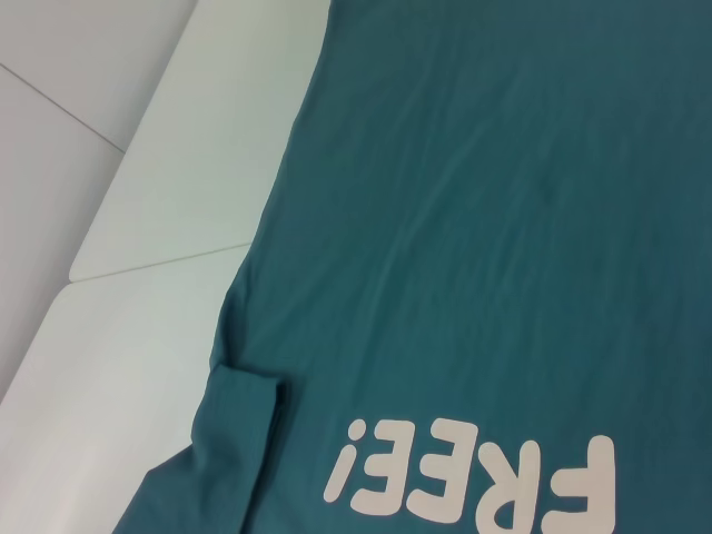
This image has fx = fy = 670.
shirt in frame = Yes.
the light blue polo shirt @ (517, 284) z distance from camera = Light blue polo shirt not found.
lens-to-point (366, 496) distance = 15.2 inches.
